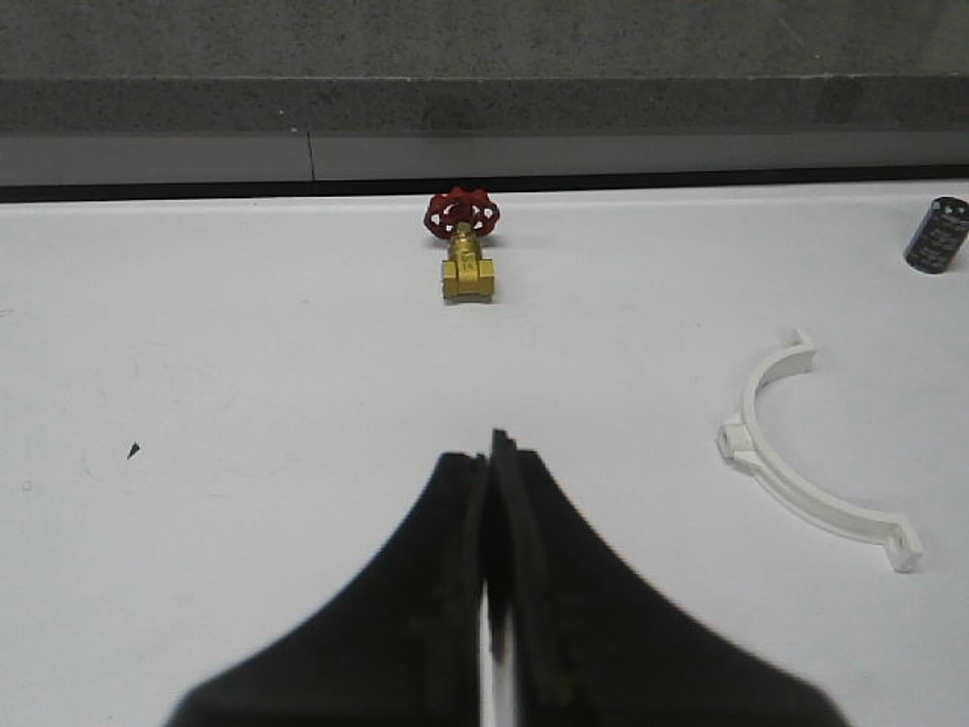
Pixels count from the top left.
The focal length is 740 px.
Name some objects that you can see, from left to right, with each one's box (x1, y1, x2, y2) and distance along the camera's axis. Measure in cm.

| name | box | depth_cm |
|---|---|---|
| brass valve with red handle | [424, 186, 500, 298] | 51.1 |
| white curved plastic part | [718, 329, 922, 573] | 39.5 |
| black cylinder | [904, 197, 969, 274] | 50.4 |

